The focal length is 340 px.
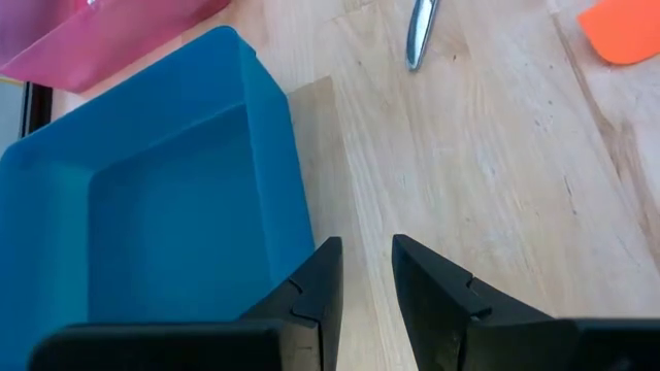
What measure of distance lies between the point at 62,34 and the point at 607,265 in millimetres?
434

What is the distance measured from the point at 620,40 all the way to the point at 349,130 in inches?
6.18

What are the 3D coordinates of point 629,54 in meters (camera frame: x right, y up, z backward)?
(0.156, 0.071, -0.174)

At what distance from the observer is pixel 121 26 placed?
0.982 feet

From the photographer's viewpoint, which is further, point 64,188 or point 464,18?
point 64,188

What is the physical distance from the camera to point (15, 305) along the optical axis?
25.7cm

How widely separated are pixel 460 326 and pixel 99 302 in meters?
0.342

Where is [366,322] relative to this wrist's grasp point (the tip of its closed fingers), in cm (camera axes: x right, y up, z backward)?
(1.1, -6.2, -9.5)

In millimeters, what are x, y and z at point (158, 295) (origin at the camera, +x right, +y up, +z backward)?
(-144, -88, -273)

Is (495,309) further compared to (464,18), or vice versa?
(464,18)

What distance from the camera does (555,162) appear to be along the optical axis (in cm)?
18.0

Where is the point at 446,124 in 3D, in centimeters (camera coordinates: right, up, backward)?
(7.1, 4.0, -20.8)

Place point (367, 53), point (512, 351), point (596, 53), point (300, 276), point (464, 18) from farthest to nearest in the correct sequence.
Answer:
point (367, 53) > point (464, 18) > point (596, 53) > point (300, 276) > point (512, 351)

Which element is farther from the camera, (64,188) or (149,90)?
(64,188)

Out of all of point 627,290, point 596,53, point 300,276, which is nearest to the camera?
point 300,276

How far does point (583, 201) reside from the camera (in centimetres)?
17.2

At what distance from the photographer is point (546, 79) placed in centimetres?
19.0

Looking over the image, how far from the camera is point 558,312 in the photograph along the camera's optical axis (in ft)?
0.548

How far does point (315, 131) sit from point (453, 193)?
0.106 metres

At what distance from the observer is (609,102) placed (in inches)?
6.89

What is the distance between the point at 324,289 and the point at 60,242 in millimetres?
335

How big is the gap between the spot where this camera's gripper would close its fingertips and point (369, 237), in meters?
0.106

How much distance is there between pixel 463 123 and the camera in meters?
0.203

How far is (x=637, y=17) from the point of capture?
17.2cm

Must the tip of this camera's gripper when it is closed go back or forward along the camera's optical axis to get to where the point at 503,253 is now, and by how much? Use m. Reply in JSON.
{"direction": "forward", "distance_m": 0.072}

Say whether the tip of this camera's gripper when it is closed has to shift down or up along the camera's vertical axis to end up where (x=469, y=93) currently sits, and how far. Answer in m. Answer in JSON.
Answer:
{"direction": "up", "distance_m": 0.078}

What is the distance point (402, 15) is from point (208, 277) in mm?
240
